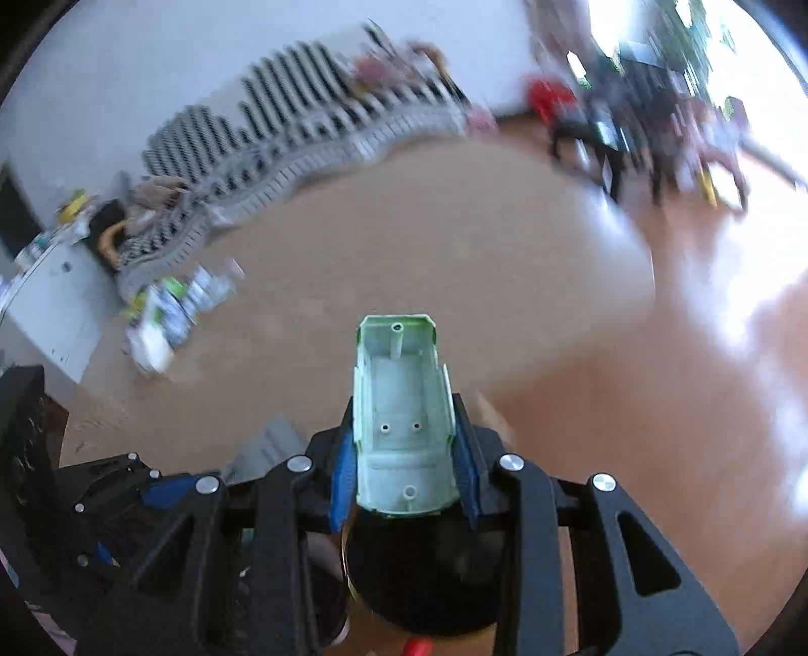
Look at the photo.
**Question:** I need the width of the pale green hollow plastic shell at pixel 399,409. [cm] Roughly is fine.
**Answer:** 4 cm

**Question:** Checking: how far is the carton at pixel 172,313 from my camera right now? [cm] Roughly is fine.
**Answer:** 36 cm

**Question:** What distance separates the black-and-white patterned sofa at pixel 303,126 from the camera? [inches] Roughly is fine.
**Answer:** 39 in

